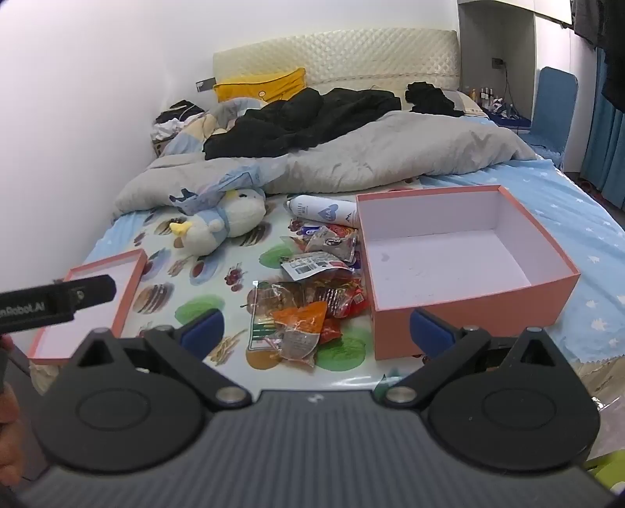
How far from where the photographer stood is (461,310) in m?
0.336

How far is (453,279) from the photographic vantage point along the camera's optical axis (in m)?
0.518

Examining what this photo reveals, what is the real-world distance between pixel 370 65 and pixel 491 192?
1.662 metres

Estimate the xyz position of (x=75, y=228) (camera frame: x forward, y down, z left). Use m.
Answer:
(1.092, -0.066, 1.225)

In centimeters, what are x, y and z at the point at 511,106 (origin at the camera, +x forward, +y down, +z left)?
(164.8, -101.6, -146.3)

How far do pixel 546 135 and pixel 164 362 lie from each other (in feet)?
7.151

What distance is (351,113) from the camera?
998mm

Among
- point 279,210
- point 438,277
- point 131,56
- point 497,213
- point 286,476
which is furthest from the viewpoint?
point 131,56

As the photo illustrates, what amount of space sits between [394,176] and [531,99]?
164.7 centimetres

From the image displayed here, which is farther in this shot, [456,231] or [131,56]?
[131,56]

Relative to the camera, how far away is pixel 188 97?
201.4 cm

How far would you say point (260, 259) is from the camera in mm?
647

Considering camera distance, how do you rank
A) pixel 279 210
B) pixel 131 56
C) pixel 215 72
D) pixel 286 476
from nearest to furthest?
pixel 286 476 < pixel 279 210 < pixel 131 56 < pixel 215 72

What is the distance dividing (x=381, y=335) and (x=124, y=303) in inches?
21.48

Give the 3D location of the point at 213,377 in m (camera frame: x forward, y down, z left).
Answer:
(0.062, 0.033, 0.025)

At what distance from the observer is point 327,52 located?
1.737 m

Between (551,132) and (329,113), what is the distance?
1530 mm

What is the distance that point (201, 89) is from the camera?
1980 mm

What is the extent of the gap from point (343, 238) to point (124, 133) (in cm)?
171.6

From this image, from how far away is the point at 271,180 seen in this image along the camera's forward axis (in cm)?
81.8

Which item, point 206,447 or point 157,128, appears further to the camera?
point 157,128

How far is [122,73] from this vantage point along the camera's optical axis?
4.403 ft

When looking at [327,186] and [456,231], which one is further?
[327,186]
